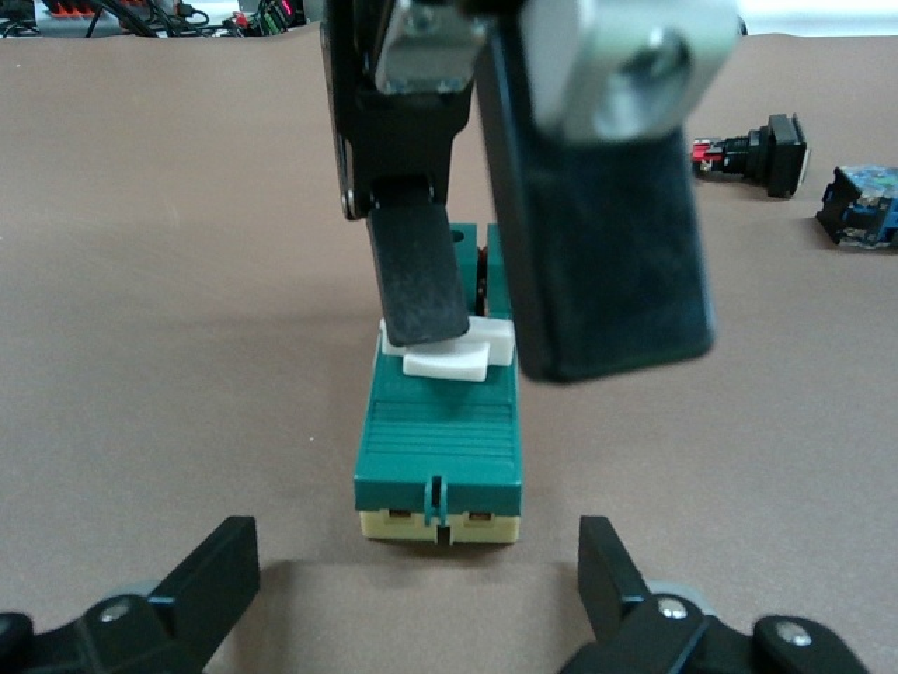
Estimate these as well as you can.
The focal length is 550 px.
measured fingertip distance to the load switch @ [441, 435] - 4 centimeters
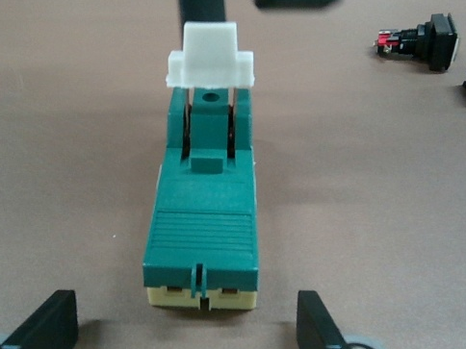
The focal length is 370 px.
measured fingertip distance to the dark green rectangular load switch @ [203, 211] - 5 centimeters
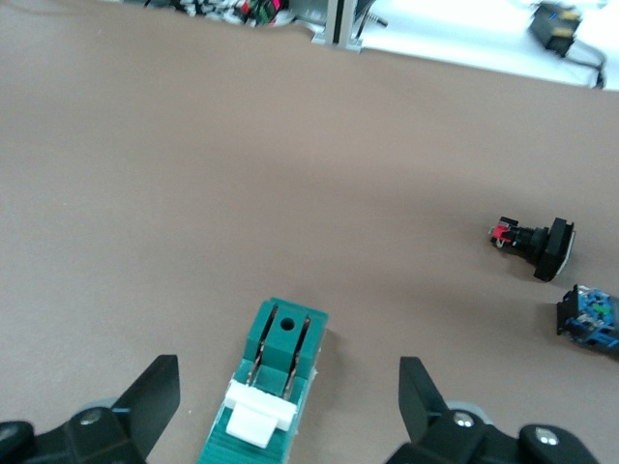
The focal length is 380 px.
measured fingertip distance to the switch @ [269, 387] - 6 centimeters
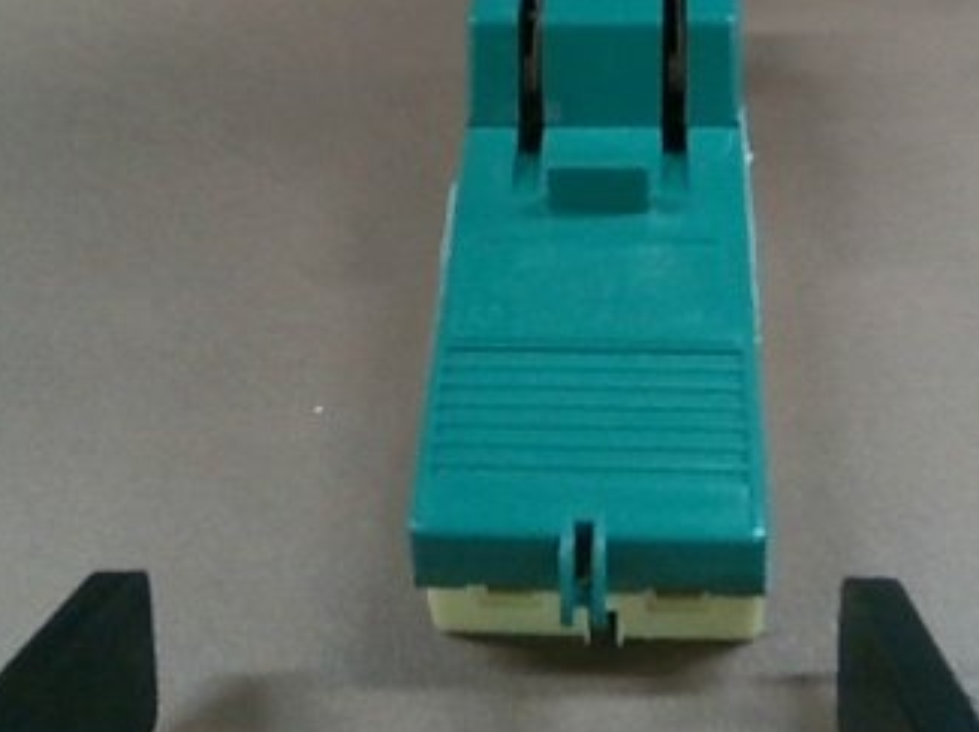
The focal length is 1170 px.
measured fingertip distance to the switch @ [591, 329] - 5 centimeters
